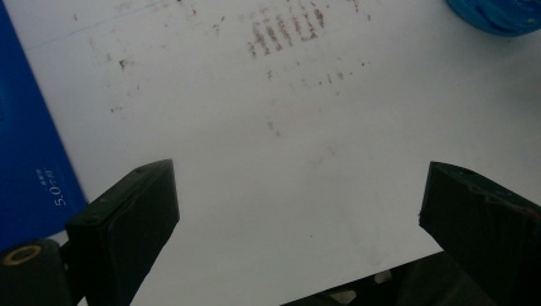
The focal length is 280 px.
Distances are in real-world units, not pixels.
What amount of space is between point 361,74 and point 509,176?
0.543ft

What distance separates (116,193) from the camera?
7.6 centimetres

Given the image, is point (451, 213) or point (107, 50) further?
point (107, 50)

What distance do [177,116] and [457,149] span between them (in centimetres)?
25.6

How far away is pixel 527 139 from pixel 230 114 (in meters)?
0.271

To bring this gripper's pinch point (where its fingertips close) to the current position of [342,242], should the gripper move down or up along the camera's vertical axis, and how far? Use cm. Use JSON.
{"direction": "down", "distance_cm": 7.5}

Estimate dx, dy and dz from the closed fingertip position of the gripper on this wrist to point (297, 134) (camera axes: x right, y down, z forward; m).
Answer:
(0.015, -0.025, 0.137)

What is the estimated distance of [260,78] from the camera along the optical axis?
0.814ft

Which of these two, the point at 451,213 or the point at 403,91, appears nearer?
the point at 451,213

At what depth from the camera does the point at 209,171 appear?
0.829 ft

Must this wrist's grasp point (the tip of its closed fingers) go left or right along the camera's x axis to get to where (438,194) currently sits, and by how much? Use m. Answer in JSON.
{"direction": "right", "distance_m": 0.044}

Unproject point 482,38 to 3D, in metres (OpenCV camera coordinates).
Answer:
(0.190, -0.103, 0.245)

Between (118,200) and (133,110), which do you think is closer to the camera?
(118,200)

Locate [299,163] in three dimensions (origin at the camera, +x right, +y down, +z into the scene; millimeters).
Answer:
(26, 9, 252)

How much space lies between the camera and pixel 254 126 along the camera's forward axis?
0.822 ft

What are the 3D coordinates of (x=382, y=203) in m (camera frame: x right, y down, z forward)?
(0.102, 0.046, 0.254)

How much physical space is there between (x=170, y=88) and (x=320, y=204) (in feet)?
0.565

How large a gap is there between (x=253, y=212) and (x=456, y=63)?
0.227m

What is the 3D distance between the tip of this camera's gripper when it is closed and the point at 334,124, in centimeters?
14.9

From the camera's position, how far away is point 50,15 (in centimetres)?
24.6

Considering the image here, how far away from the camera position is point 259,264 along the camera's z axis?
257 millimetres

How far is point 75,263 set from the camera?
0.203 feet

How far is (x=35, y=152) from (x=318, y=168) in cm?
24.9

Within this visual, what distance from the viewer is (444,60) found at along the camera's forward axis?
247 millimetres

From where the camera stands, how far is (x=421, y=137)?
0.821 feet
